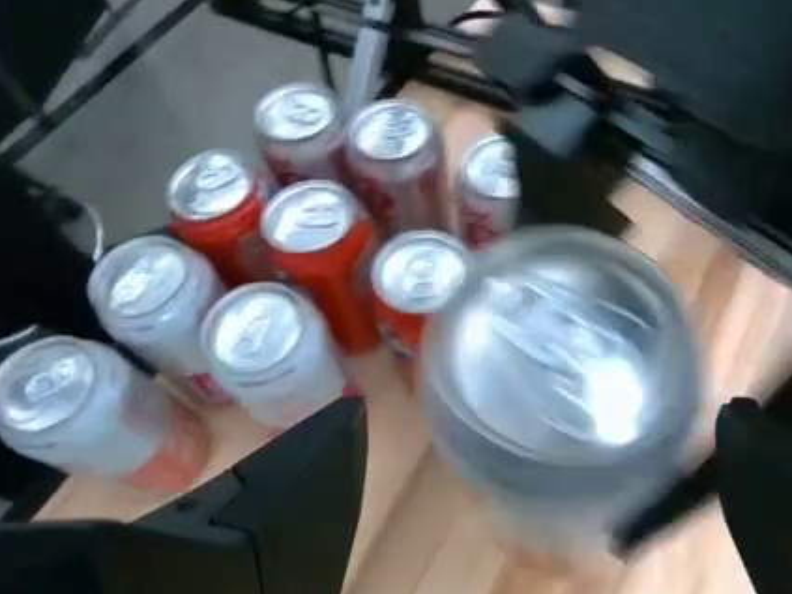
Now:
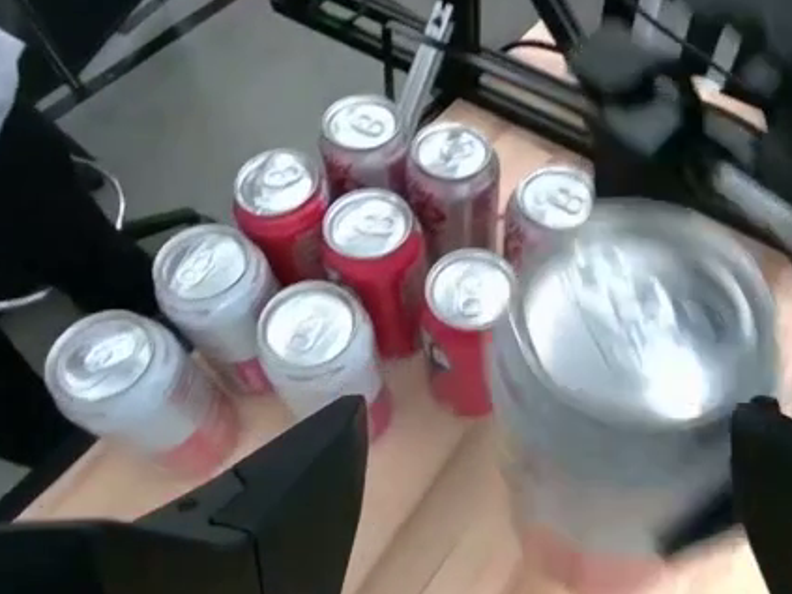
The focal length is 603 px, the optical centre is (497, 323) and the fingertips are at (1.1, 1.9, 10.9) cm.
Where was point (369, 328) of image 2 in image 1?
[321, 324]
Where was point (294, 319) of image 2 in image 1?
[240, 323]
